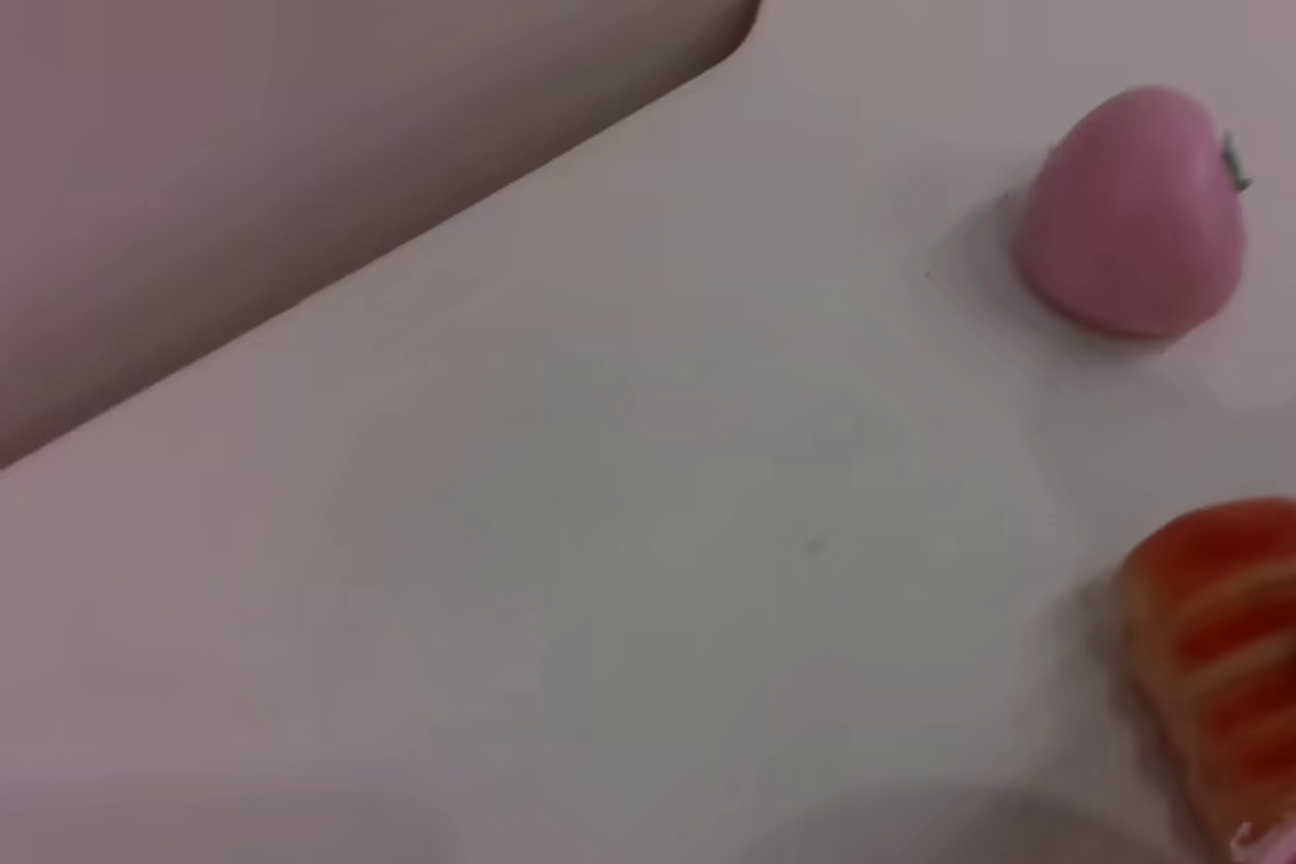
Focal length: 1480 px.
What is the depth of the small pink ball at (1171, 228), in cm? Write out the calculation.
True size ≈ 6.1 cm
Opposite edges: (1043, 164), (1244, 265)
Apparent size = sqrt((1244 - 1043)^2 + (265 - 164)^2) = 225 px
Depth = focal length * true size / apparent size = 1480 * 6.1 / 225 = 40.1 cm
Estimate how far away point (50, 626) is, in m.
0.323
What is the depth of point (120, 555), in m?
0.335
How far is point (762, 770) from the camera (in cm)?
33.0
